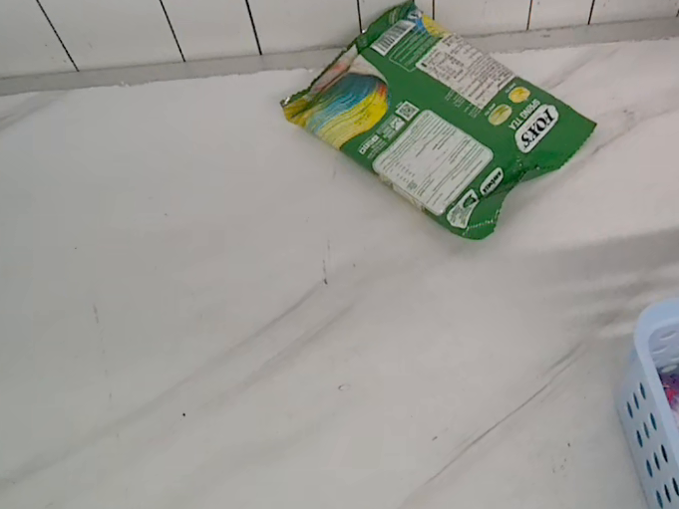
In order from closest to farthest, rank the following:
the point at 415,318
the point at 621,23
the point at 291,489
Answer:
1. the point at 291,489
2. the point at 415,318
3. the point at 621,23

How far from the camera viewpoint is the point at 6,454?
0.389 meters

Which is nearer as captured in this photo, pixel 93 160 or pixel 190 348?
pixel 190 348

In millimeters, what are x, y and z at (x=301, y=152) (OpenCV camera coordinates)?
(-21, -65, 466)

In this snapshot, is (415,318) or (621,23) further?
(621,23)

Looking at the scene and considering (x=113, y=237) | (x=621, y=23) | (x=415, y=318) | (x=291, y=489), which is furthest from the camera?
(x=621, y=23)

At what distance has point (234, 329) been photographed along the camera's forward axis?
1.344 ft

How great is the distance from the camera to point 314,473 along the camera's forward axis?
0.365 m

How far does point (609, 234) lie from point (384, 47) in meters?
0.200

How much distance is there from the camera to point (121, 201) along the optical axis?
0.463m

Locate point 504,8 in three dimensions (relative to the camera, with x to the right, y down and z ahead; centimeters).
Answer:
(12.7, -17.5, 49.2)

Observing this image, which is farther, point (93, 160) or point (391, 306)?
point (93, 160)

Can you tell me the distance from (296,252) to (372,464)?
0.436 feet

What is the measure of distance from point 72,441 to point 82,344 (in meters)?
0.053

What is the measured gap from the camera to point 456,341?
39.1cm

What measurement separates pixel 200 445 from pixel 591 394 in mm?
217

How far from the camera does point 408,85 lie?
1.503 feet

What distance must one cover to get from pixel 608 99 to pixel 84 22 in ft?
1.230

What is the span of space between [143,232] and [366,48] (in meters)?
0.191

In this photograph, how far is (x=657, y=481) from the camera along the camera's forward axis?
31.6 centimetres

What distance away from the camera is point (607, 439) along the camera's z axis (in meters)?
0.357

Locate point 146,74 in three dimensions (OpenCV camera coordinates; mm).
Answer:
(-135, -124, 517)

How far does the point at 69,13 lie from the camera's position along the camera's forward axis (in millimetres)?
496
